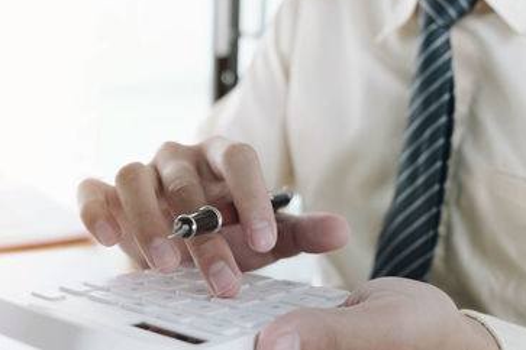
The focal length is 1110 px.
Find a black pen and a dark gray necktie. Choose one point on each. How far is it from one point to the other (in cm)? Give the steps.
Black pen: pixel (216, 219), depth ≈ 74.9 cm
Dark gray necktie: pixel (425, 138), depth ≈ 96.3 cm
Offset across the image ≈ 19.7 cm
Depth offset = 96.3 - 74.9 = 21.4 cm
Distance = sqrt(offset across the image^2 + depth offset^2) = sqrt(19.7^2 + 21.4^2) = 29.1 cm
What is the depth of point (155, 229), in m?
0.77
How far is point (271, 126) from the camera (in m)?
1.20
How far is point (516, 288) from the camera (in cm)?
96.9
